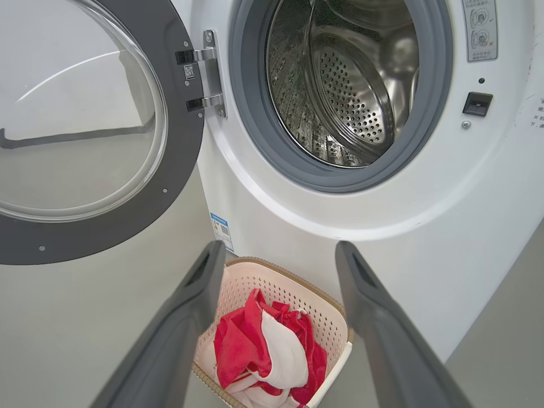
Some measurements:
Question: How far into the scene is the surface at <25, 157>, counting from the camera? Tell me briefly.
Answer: Looks like 0.325 m.

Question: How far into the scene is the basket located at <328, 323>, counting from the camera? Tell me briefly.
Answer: Looks like 0.451 m.

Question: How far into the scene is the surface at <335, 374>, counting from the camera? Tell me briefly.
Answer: Looks like 0.334 m.

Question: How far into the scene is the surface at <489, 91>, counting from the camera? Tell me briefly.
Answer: Looks like 0.249 m.

